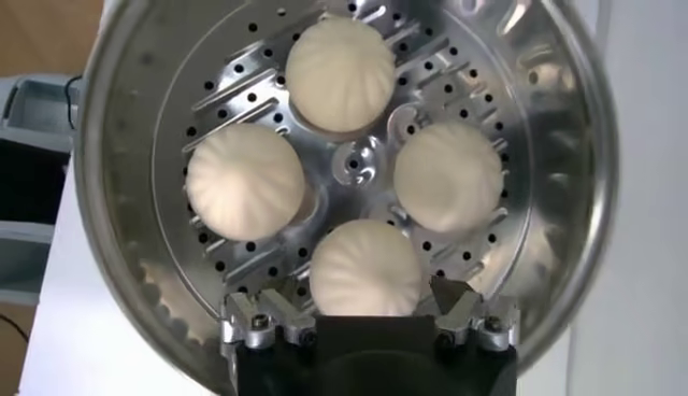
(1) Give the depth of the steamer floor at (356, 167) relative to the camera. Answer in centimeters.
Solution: 26.2 centimeters
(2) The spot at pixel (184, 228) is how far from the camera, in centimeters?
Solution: 24.4 centimeters
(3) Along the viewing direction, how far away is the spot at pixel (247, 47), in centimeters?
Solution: 25.8 centimeters
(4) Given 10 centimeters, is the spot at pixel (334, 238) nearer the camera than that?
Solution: no
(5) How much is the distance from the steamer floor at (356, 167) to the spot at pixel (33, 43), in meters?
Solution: 1.334 meters
